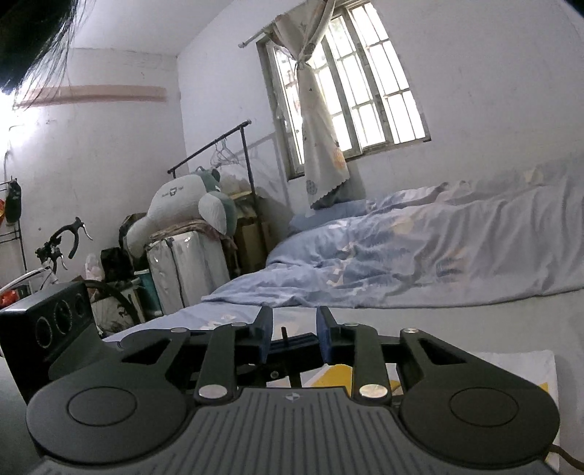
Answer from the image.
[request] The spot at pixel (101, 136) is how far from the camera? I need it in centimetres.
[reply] 176.2 centimetres
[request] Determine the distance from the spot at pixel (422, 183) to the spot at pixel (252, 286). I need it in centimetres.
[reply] 96.3 centimetres
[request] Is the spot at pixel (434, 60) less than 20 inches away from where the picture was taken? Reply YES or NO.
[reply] NO
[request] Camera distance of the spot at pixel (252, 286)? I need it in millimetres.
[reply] 1104 millimetres
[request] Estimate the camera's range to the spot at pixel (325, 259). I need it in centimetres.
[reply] 113.0 centimetres
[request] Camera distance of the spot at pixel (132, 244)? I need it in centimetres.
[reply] 147.2 centimetres
